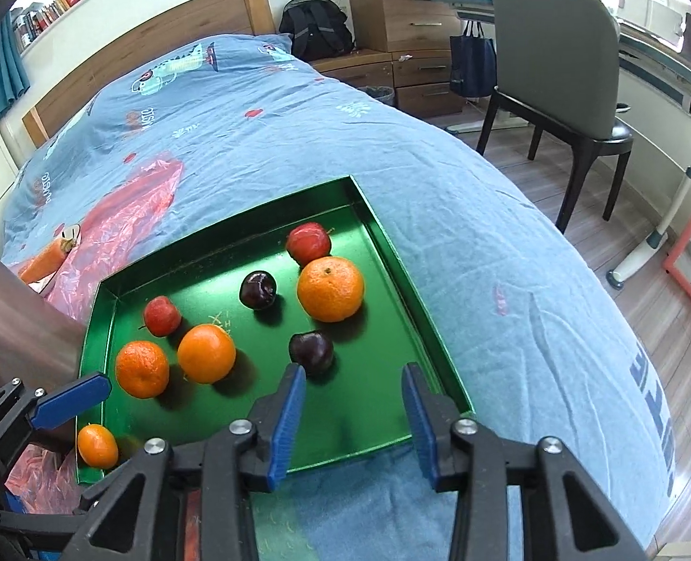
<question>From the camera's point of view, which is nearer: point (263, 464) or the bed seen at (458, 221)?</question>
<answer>point (263, 464)</answer>
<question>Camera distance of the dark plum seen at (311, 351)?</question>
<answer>17.1 cm</answer>
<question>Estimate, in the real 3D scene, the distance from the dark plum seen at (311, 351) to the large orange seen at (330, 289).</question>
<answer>4.0 cm</answer>
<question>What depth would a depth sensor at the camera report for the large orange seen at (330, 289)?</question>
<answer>18.1 cm</answer>
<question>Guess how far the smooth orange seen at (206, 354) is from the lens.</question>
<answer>17.0 cm</answer>
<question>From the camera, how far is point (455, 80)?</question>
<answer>112.9 cm</answer>
